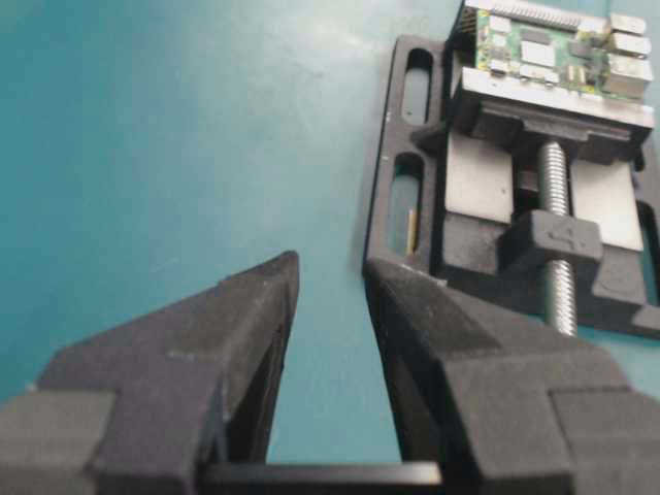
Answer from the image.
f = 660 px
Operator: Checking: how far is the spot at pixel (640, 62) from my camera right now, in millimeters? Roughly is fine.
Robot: roughly 344 millimeters
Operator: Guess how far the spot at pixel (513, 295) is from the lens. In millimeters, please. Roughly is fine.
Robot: roughly 315 millimeters
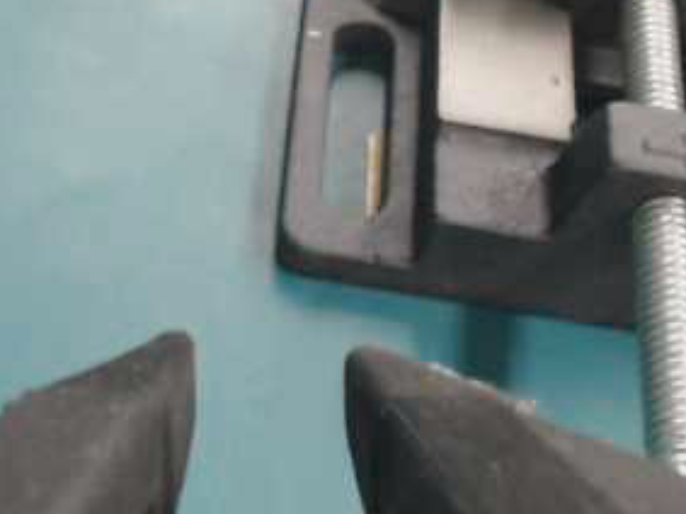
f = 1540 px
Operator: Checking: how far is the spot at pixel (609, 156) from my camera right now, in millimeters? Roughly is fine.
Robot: roughly 340 millimeters
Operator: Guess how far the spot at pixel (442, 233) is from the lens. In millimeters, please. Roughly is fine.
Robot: roughly 356 millimeters
